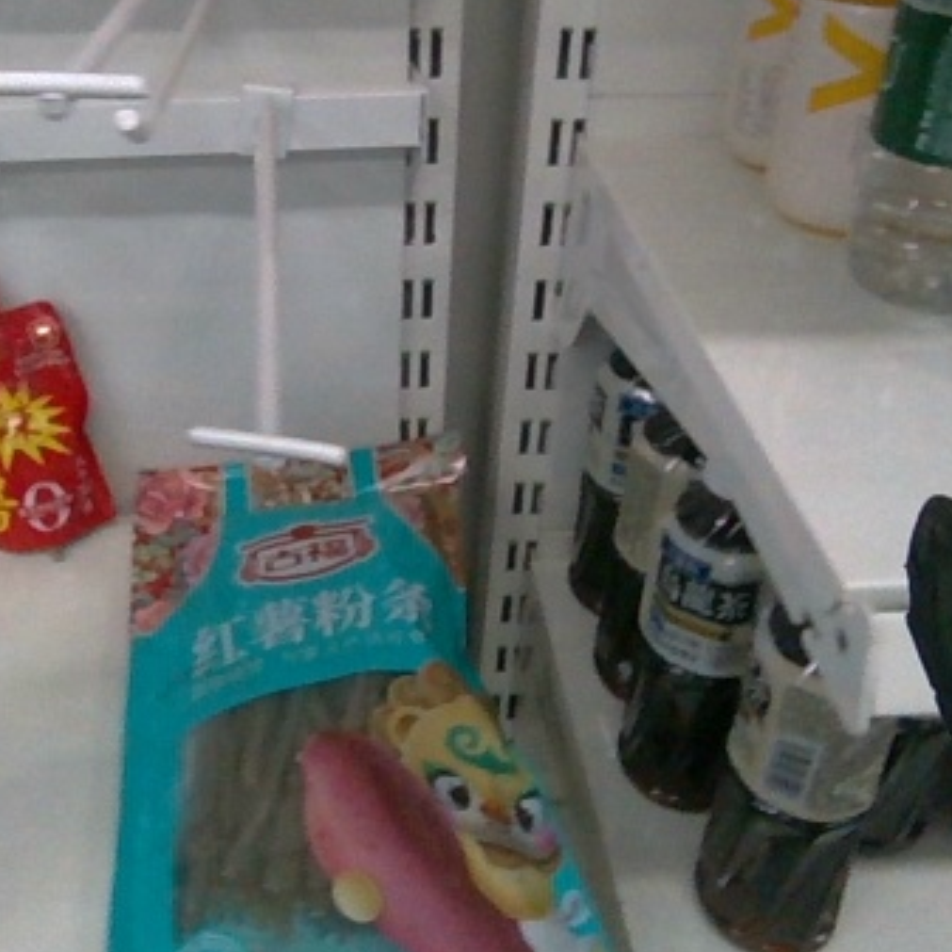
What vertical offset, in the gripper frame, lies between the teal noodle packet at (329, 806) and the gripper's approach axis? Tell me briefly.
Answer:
About 34.1 centimetres down.
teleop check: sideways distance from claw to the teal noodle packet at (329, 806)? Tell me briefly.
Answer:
Best guess: 0.9 centimetres to the left.
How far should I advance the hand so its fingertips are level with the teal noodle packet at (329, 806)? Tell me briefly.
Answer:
About 22.6 centimetres.
